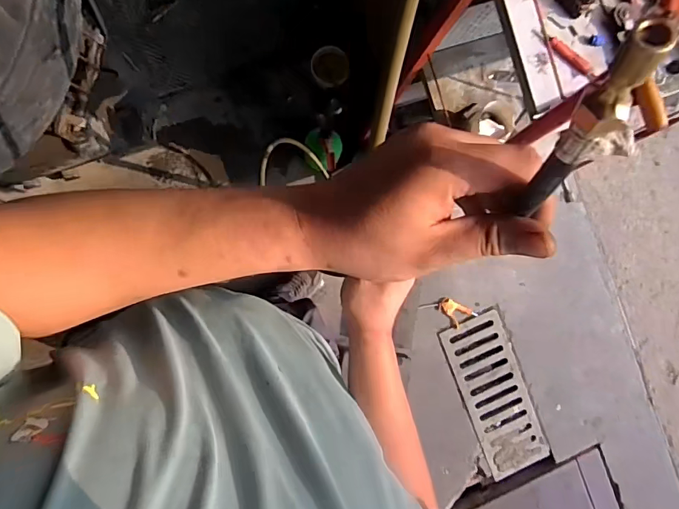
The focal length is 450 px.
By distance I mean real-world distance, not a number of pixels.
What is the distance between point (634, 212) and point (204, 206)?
78.55 inches

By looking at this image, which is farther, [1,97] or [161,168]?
[161,168]

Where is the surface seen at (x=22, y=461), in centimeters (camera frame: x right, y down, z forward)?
(-13.0, 8.5, 19.1)

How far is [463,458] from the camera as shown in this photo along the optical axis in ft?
5.558

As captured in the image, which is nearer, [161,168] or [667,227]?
[161,168]

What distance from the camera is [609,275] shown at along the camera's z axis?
5.804ft

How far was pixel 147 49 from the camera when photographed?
4.518ft

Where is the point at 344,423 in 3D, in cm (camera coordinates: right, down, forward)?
(0.5, 13.1, 34.8)

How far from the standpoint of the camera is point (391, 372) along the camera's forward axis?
1.721 ft

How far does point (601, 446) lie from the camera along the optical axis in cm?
189.1

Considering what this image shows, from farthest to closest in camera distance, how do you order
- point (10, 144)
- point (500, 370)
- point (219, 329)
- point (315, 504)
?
point (500, 370), point (10, 144), point (219, 329), point (315, 504)

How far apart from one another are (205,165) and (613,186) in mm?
1525

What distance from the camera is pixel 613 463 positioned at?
6.318 ft

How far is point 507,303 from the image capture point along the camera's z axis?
5.439 feet

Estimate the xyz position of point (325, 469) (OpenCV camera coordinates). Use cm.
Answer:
(-0.8, 13.8, 28.8)

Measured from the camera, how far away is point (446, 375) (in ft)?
5.368

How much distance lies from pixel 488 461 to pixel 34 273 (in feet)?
6.000

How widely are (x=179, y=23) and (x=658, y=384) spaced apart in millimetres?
2381

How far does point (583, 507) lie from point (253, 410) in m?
2.214

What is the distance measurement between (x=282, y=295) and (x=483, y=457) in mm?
1044

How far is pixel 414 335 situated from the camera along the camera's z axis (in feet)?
5.115

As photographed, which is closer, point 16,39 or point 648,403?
point 16,39

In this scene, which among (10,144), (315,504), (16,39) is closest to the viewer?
(315,504)
